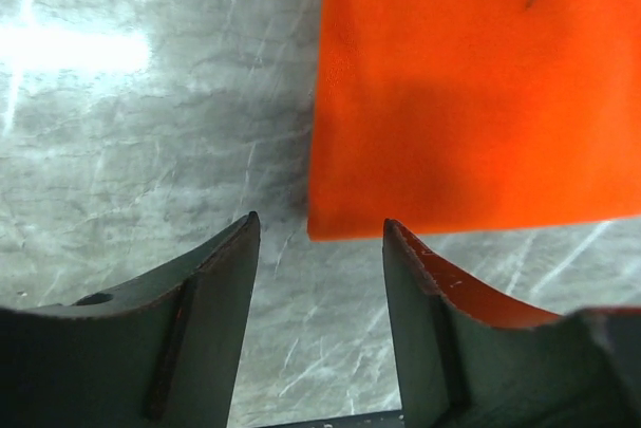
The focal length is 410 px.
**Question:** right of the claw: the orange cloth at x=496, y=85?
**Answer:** Yep

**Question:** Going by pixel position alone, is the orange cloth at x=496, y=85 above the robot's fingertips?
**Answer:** Yep

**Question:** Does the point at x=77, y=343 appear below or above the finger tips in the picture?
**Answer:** Below

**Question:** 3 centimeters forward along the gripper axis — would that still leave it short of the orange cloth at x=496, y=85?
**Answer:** Yep

